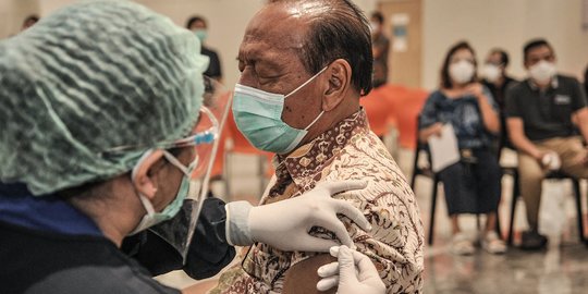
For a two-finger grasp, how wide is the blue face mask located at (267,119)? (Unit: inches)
6.4
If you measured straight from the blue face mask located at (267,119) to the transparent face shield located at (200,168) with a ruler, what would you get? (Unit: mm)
280
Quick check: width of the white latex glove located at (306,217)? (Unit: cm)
8.1
